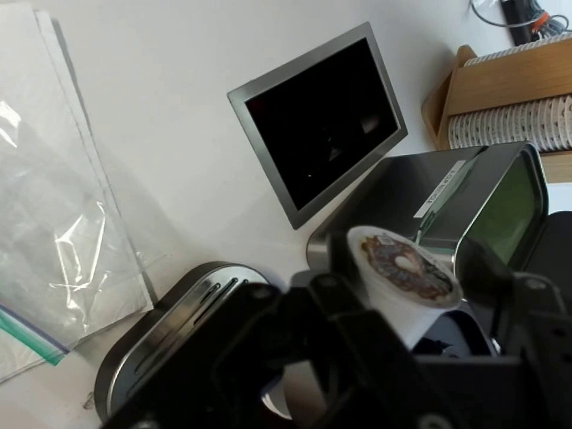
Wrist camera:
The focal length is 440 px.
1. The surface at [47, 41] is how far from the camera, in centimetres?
around 39.0 centimetres
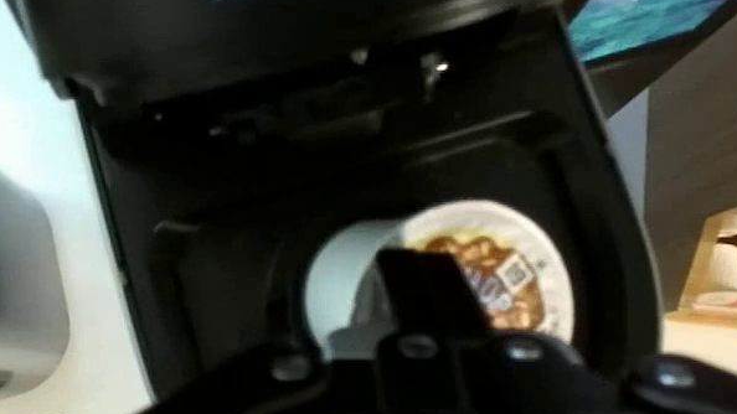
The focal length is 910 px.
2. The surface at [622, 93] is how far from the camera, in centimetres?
around 36.6 centimetres
